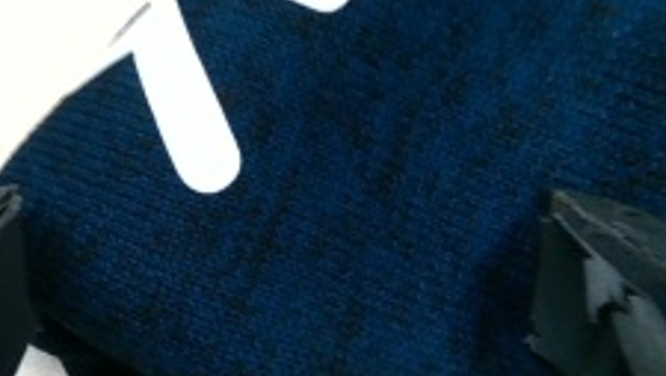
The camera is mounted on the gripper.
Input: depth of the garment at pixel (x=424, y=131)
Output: 11.2 cm.
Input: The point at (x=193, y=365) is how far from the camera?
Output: 9.3 cm.
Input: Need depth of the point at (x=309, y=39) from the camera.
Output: 11.3 cm.
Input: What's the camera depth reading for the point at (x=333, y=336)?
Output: 9.7 cm.
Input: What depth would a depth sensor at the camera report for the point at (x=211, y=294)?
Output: 9.6 cm.
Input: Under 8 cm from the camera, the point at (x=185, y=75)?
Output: No.
